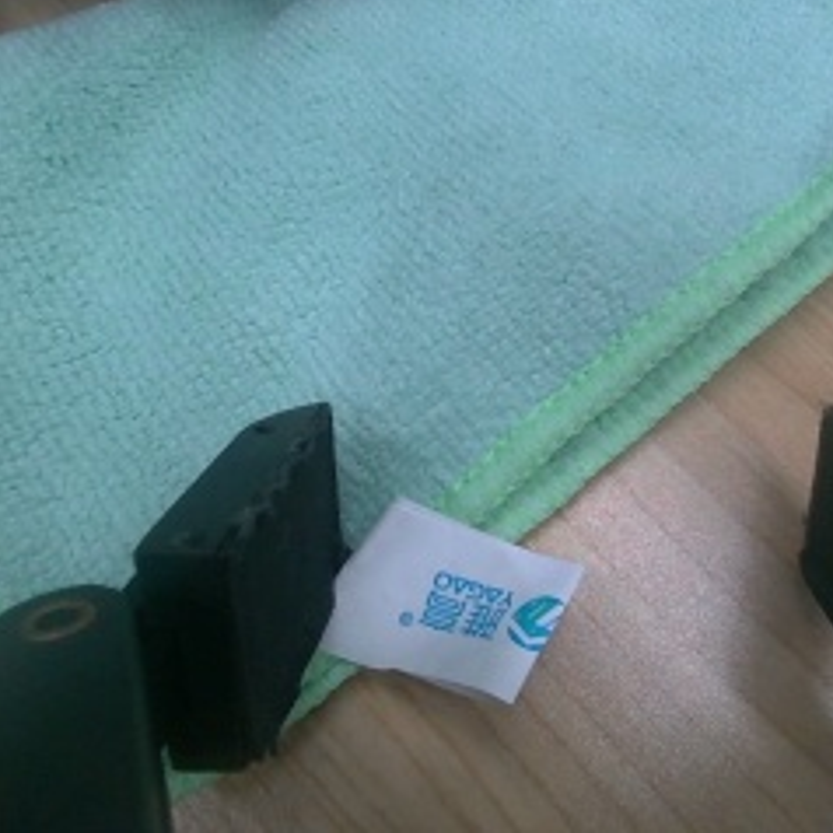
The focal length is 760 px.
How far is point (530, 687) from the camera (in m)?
0.101
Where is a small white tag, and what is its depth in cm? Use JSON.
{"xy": [453, 600], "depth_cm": 10.1}
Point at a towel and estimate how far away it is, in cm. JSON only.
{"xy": [435, 211], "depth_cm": 12.8}
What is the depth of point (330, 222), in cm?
12.7
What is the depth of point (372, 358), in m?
0.118
